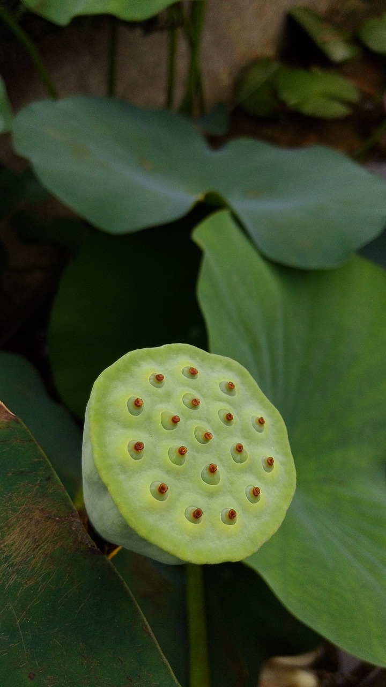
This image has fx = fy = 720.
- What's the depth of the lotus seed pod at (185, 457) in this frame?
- I'd estimate 0.315 metres.
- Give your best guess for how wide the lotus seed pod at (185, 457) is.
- Maybe 0.094 metres.
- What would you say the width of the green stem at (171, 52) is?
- Roughly 0.008 metres.
